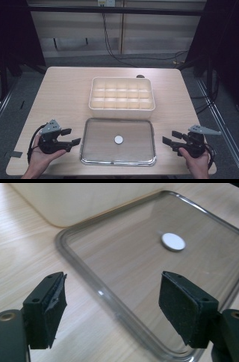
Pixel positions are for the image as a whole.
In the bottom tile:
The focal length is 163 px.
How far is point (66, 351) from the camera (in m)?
0.14
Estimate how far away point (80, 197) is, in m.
0.20
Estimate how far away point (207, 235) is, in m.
0.28
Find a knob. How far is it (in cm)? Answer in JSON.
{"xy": [173, 241], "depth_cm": 24.7}
